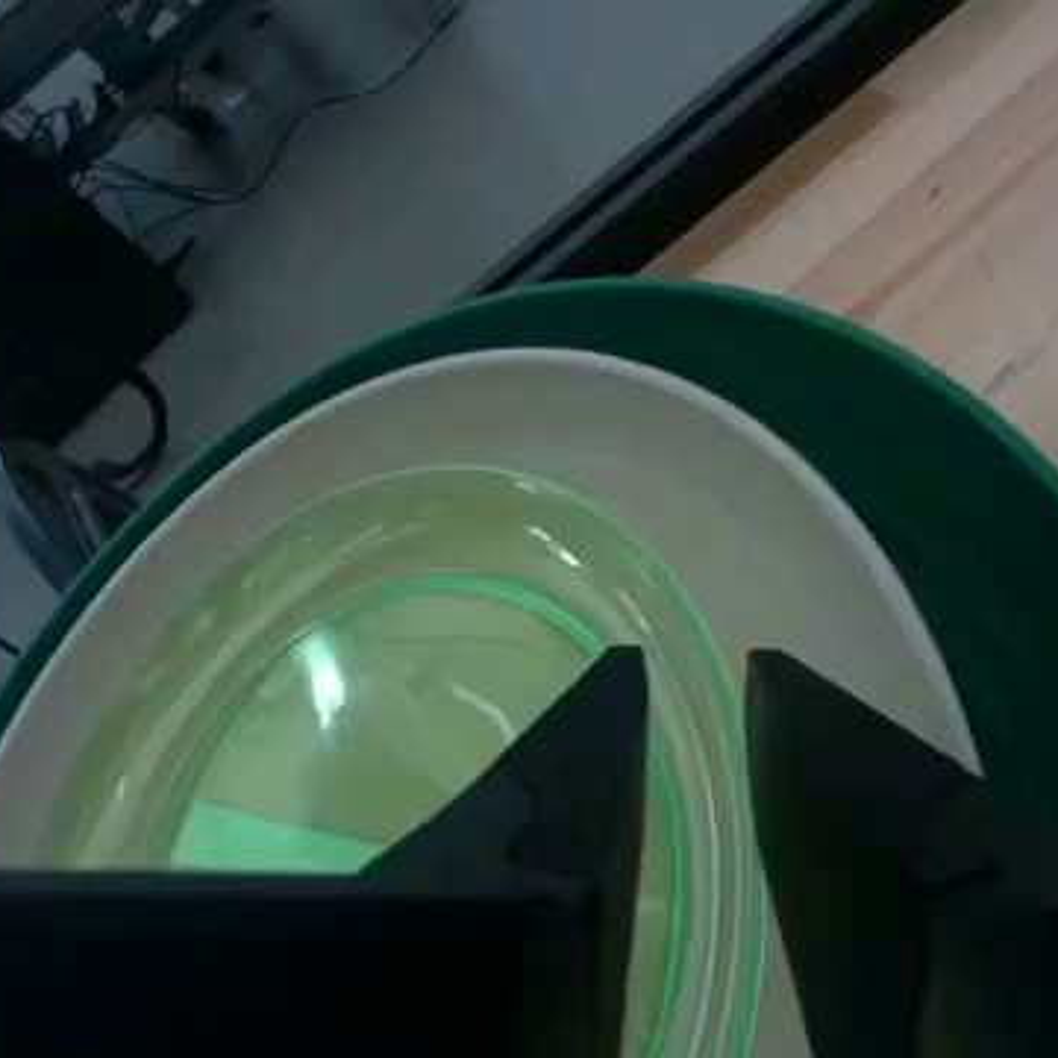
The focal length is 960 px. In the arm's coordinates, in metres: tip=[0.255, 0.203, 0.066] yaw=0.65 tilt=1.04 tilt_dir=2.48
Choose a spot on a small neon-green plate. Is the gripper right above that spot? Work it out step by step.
Small neon-green plate: pixel (415, 692)
Going straight down, the gripper lands at: (853, 883)
Error right in the image ~ -0.070 m
Error up in the image ~ 0.035 m
Image right, in the arm's axes = (cos(yaw), sin(yaw)) = (cos(0.65), sin(0.65)) = (0.796, 0.605)
Image up, in the arm's axes = (-sin(yaw), cos(yaw)) = (-0.605, 0.796)
Move = error right * image right + error up * image up = -0.070 * (0.796, 0.605) + 0.035 * (-0.605, 0.796) = (-0.077, -0.014) m
Goal = tip + move = (0.255, 0.203) + (-0.077, -0.014) = (0.178, 0.189) m
Distance to move = sqrt((-0.077)**2 + (-0.014)**2) = 0.078 m
Lined up (within 0.02 m)? 0.078 >= 0.02, so no
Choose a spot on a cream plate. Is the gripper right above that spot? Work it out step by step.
Cream plate: pixel (853, 630)
Going straight down, the gripper lands at: (853, 883)
Error right in the image ~ 0.015 m
Error up in the image ~ 0.014 m
Image right, in the arm's axes = (cos(yaw), sin(yaw)) = (cos(0.65), sin(0.65)) = (0.796, 0.605)
Image up, in the arm's axes = (-sin(yaw), cos(yaw)) = (-0.605, 0.796)
Move = error right * image right + error up * image up = 0.015 * (0.796, 0.605) + 0.014 * (-0.605, 0.796) = (0.003, 0.020) m
Goal = tip + move = (0.255, 0.203) + (0.003, 0.020) = (0.258, 0.223) m
Distance to move = sqrt(0.003**2 + 0.020**2) = 0.02022 m
Lined up (within 0.02 m)? 0.02022 >= 0.02, so no
